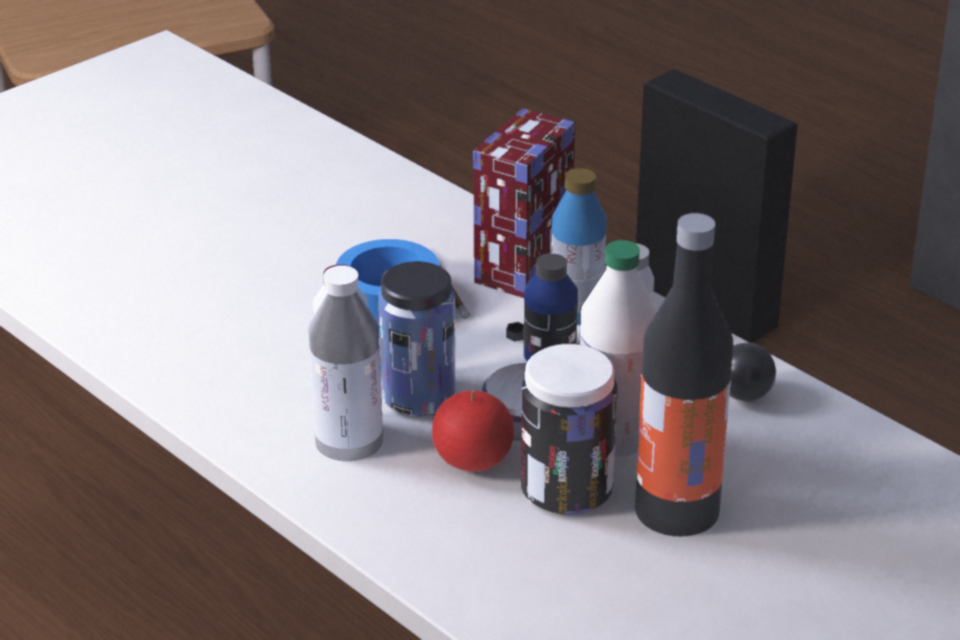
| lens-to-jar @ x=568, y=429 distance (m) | 1.7 |
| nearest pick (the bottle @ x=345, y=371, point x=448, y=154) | bottle @ x=345, y=371 |
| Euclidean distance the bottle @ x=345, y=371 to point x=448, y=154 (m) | 2.1 |
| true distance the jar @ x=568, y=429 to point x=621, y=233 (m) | 2.0 |
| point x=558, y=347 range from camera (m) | 1.8 |
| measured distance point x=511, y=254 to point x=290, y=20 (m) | 2.4 |
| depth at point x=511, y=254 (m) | 2.1 |
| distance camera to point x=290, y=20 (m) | 4.4 |
